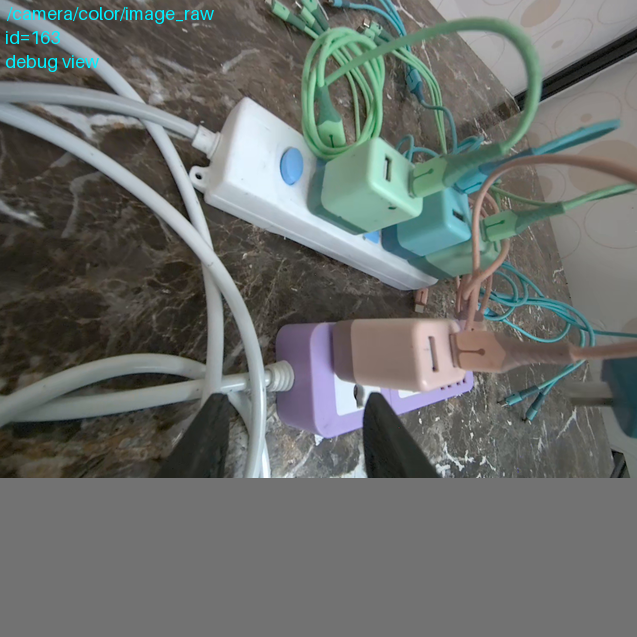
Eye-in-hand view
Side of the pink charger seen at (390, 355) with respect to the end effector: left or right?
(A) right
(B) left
A
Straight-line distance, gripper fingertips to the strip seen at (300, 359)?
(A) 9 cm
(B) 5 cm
B
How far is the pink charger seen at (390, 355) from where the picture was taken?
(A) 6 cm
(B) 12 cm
B
